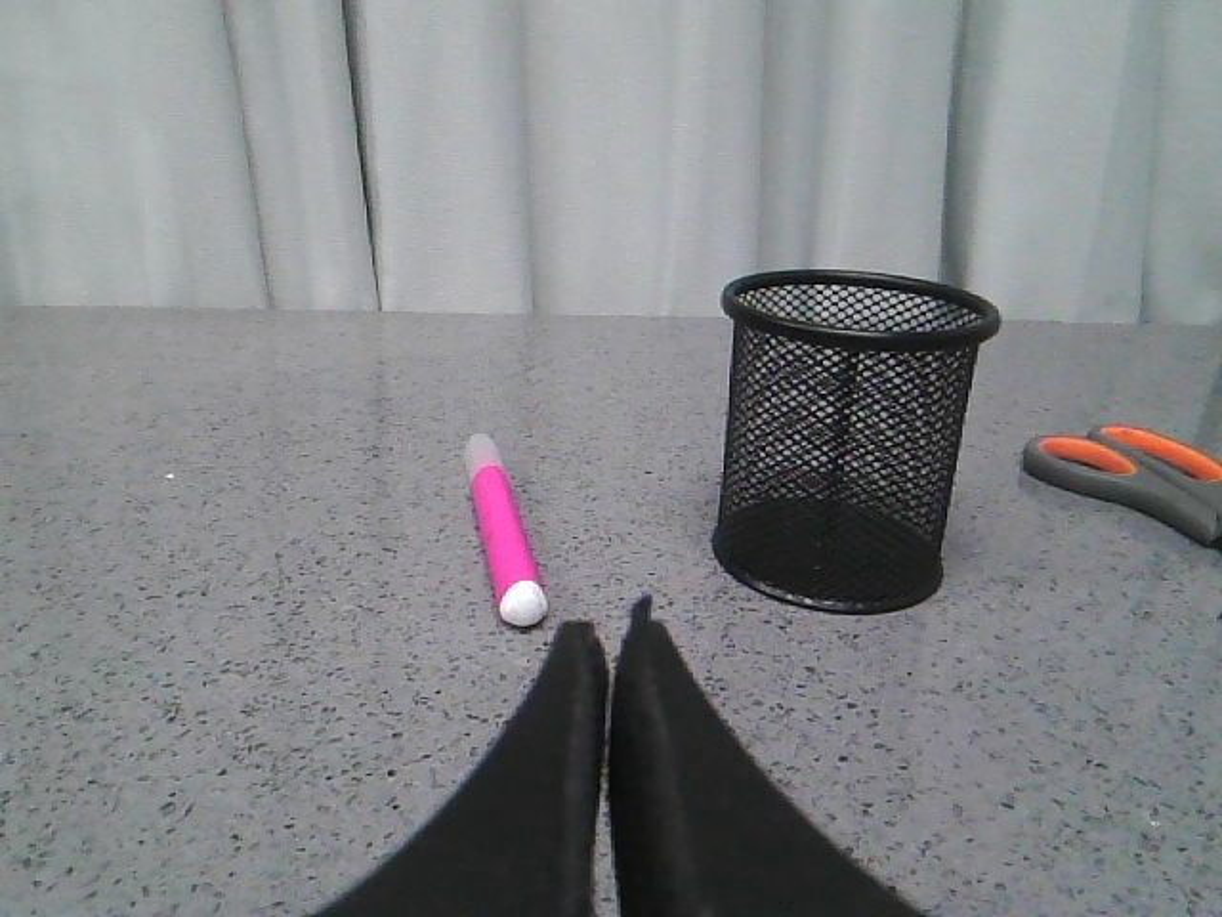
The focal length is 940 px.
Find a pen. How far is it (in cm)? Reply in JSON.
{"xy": [506, 533], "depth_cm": 32.6}
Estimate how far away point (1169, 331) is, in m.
0.671
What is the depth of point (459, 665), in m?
0.277
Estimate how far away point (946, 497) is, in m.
0.315
